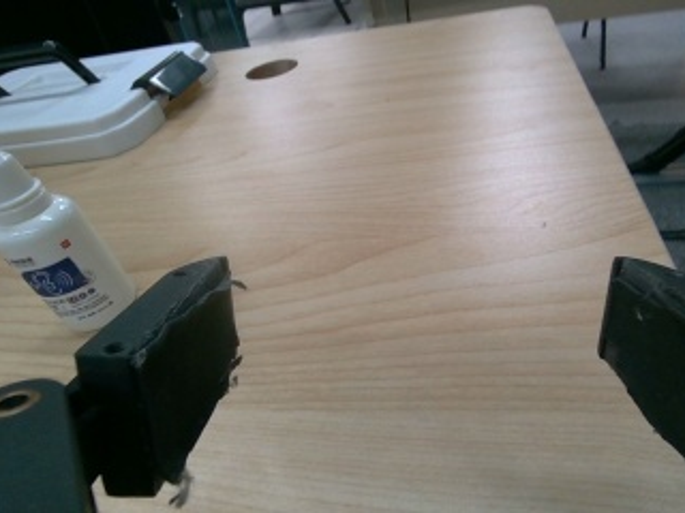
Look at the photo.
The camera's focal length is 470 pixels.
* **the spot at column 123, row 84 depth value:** 37.9cm
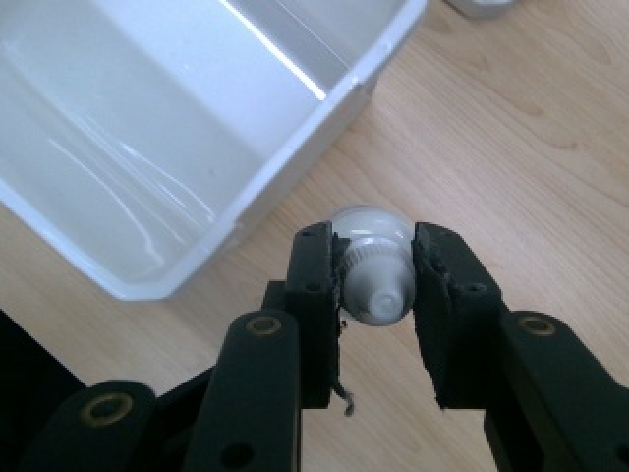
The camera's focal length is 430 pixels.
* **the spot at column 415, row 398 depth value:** 29.0cm
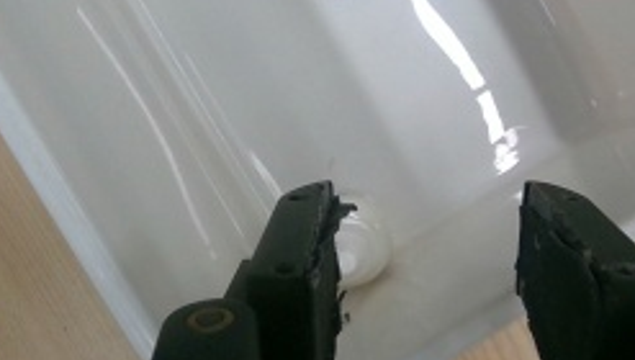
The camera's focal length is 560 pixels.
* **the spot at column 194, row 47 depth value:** 24.7cm
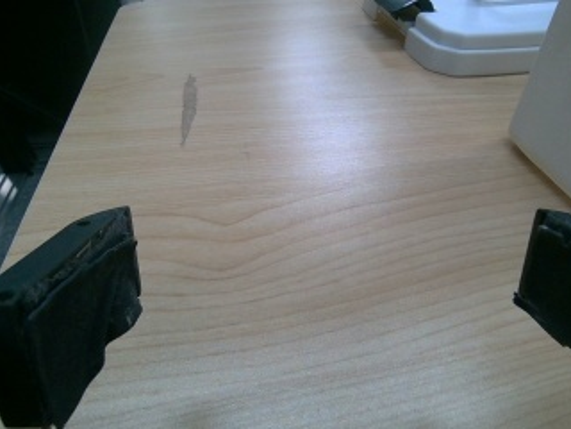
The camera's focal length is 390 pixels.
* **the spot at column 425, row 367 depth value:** 12.2cm
